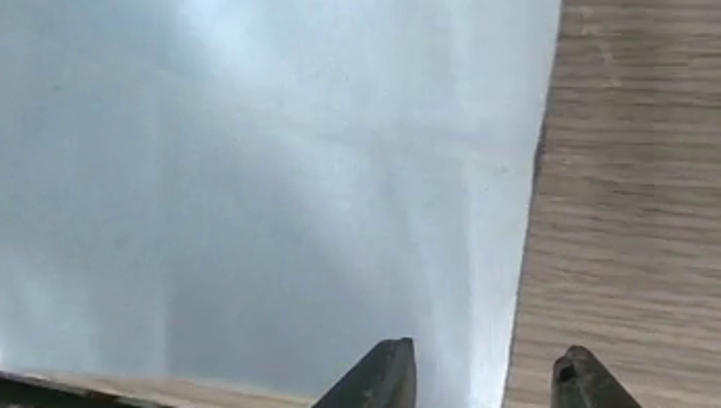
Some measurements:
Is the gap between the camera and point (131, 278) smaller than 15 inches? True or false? true
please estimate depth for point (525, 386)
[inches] 7.8 inches from the camera.
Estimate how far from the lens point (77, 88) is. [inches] 9.1 inches, roughly.
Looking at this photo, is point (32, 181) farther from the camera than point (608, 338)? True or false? true
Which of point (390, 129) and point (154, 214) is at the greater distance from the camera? Farther: point (154, 214)
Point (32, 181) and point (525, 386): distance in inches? Straight line: 5.5 inches.
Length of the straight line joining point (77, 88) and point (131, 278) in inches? My estimate is 2.0 inches.
